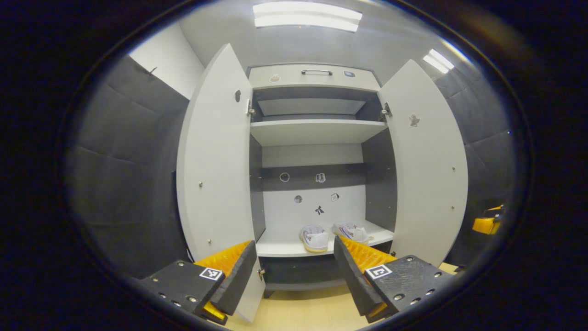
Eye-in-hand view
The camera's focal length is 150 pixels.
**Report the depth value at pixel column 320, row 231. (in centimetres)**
53.7cm

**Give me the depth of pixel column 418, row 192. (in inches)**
12.5in

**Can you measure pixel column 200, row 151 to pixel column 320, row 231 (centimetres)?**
53.6cm

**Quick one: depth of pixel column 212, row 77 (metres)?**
0.188m

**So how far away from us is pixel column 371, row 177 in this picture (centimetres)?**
64.8cm

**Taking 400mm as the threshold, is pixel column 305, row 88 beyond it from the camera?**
yes

